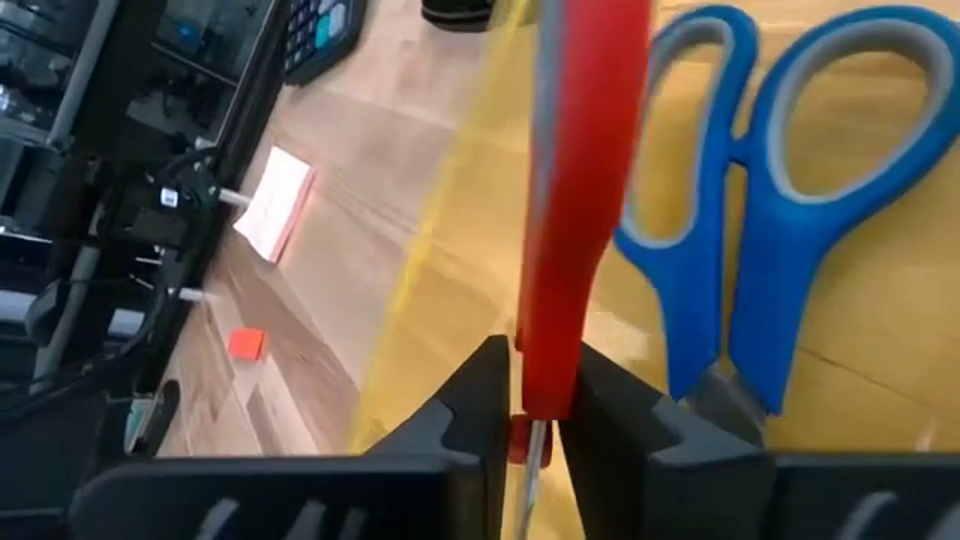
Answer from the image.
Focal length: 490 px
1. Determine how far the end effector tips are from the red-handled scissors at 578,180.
64 mm
